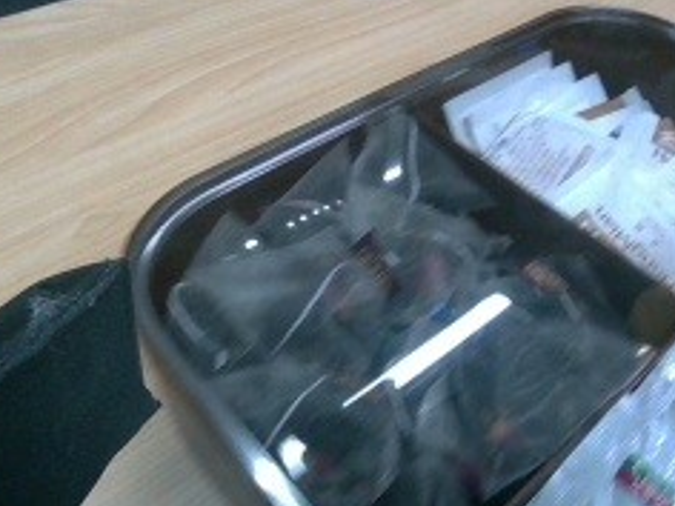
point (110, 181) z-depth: 286 millimeters.
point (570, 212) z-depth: 213 millimeters.
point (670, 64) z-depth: 267 millimeters.
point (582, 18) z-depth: 269 millimeters.
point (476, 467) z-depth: 149 millimeters.
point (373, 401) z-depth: 158 millimeters.
